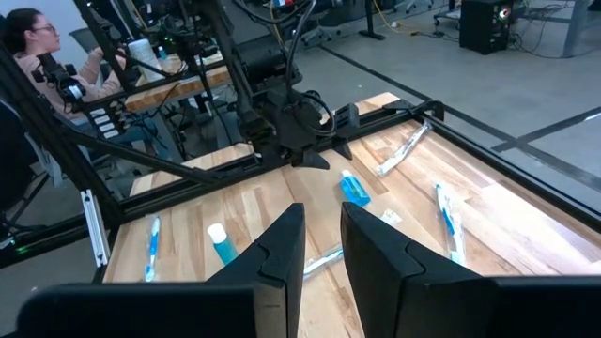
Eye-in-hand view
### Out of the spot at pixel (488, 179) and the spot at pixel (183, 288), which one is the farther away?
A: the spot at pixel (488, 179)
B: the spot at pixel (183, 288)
A: the spot at pixel (488, 179)

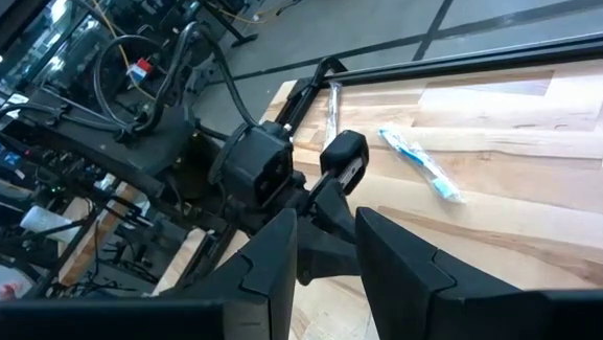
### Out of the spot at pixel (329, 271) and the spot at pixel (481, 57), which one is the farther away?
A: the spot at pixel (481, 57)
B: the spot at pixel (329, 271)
A: the spot at pixel (481, 57)

